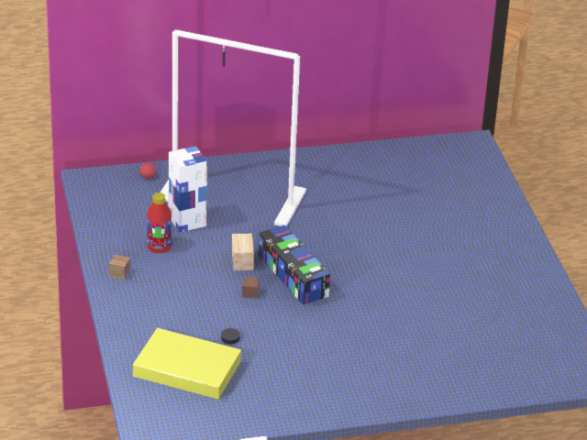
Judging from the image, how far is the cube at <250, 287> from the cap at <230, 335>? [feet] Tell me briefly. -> Estimated: 0.5 feet.
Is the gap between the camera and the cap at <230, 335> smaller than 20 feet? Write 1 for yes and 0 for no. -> 1
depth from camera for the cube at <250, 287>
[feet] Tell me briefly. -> Depth: 14.8 feet.
